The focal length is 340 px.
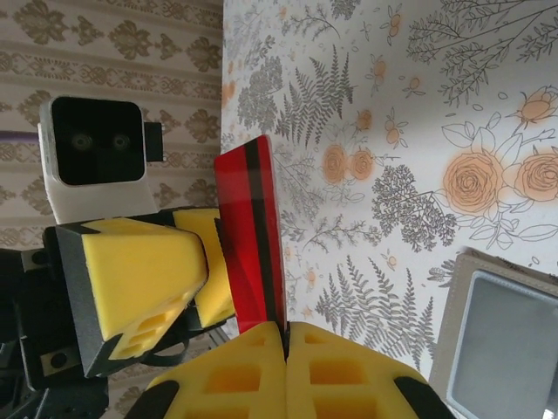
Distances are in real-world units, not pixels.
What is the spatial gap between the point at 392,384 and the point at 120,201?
0.160 metres

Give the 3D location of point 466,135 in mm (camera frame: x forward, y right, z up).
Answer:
(223, 122, 48)

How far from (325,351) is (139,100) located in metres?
0.667

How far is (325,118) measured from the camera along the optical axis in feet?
1.172

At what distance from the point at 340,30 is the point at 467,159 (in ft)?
0.626

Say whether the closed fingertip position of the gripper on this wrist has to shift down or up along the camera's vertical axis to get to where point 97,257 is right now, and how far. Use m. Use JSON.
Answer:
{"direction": "up", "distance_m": 0.021}

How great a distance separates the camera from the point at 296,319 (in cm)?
41.9

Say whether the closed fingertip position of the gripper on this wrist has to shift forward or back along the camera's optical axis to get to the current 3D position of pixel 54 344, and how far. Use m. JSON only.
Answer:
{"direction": "forward", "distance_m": 0.051}

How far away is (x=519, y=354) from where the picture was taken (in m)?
0.190

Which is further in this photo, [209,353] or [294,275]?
[294,275]

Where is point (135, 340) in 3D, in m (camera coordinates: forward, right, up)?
(0.122, -0.053, -0.047)

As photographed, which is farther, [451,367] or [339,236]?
[339,236]

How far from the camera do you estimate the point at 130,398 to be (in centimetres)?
67.6

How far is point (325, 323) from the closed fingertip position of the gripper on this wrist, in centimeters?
29.0

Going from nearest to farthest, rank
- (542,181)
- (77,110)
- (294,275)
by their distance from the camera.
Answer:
1. (77,110)
2. (542,181)
3. (294,275)

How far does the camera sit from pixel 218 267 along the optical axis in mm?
142

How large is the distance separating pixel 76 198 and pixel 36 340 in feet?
0.209

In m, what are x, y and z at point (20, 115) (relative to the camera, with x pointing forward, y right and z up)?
(0.549, -0.426, 0.153)

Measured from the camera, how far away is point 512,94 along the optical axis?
7.76 inches

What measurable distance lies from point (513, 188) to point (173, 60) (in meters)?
0.637

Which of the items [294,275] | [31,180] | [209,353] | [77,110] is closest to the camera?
[209,353]

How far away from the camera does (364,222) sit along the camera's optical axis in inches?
12.20

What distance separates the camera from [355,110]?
0.317 meters

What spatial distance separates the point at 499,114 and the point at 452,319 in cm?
13.5

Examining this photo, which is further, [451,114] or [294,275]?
[294,275]

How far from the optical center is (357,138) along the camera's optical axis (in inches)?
12.42

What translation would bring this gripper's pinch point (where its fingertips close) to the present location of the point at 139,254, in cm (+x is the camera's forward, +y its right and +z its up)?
(1.2, -4.5, 2.2)
